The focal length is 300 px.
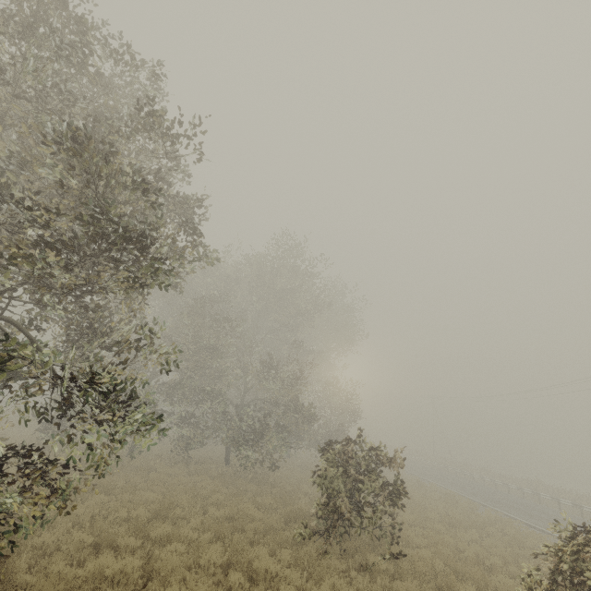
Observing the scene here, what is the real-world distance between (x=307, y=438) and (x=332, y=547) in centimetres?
1483

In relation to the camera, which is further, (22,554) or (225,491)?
(225,491)

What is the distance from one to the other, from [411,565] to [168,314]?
19.2 meters

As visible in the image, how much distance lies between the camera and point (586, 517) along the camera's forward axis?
2273 cm

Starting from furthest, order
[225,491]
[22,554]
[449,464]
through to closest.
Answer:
[449,464] > [225,491] > [22,554]

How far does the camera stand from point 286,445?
17312 millimetres

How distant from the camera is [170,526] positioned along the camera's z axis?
8711mm

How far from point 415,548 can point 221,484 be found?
9.34 meters

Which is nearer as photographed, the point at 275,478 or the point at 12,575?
the point at 12,575

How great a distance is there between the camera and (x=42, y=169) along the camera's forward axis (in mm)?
4293

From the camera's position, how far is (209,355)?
17875mm

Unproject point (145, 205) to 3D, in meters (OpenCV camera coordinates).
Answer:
(-2.56, -1.54, 5.05)

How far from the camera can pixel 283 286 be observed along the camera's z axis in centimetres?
2270

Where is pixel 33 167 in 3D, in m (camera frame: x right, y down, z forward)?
(-4.34, -2.12, 4.90)

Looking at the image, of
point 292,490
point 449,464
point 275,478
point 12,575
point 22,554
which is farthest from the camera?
point 449,464

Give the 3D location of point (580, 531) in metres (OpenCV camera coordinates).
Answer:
(6.01, 4.98, 6.24)

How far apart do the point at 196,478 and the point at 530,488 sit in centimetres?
3275

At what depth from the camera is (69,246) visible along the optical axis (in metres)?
4.79

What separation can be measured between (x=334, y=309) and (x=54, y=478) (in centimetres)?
2660

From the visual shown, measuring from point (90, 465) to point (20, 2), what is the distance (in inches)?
372

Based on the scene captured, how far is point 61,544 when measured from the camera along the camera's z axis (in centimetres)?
743

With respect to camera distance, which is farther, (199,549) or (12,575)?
(199,549)
